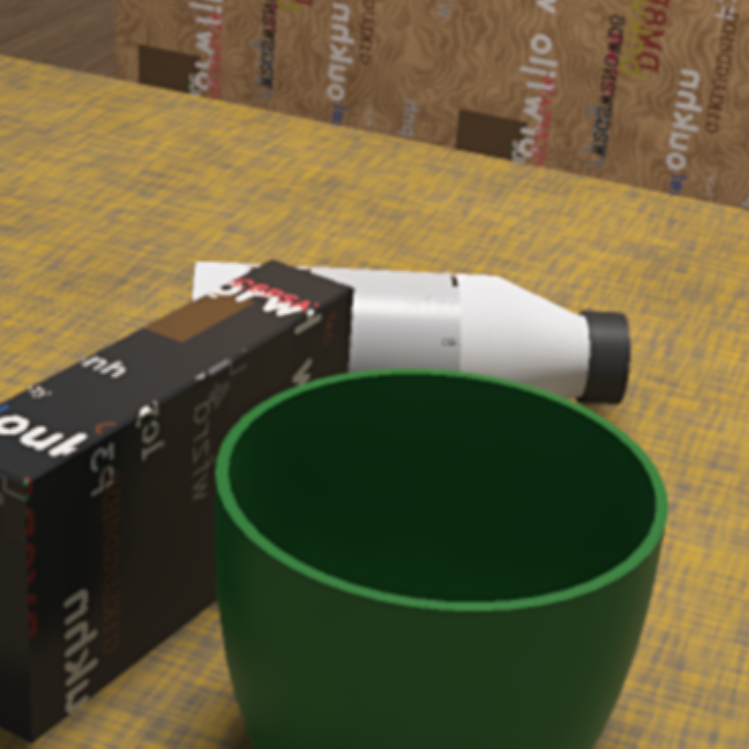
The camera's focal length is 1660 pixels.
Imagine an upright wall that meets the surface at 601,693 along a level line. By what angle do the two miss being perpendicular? ~83°
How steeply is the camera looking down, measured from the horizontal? ~28°
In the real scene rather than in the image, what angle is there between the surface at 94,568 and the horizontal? ~90°
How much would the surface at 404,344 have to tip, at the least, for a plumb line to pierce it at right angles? ~60°
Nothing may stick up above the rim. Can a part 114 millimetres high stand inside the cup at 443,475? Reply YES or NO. NO
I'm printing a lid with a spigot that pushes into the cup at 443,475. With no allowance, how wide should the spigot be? ~93 millimetres
